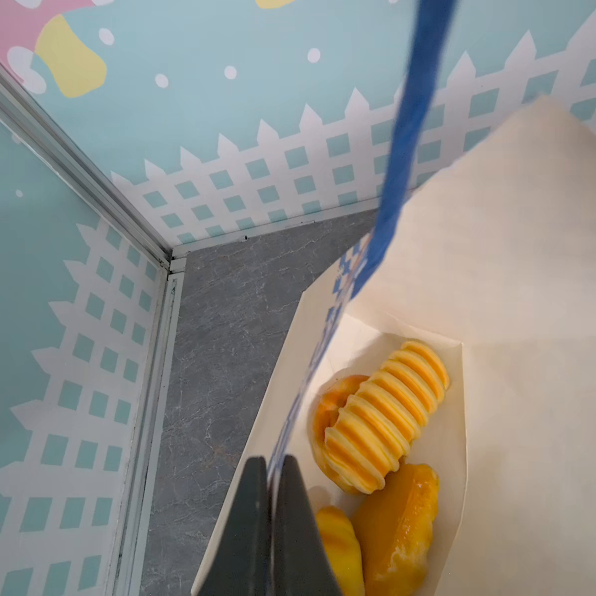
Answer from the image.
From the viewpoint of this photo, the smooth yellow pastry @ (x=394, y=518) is 24 centimeters away.
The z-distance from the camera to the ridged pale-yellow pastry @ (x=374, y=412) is 26 centimeters.
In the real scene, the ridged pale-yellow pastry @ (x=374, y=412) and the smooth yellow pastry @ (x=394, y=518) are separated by 7 centimeters, point to point.
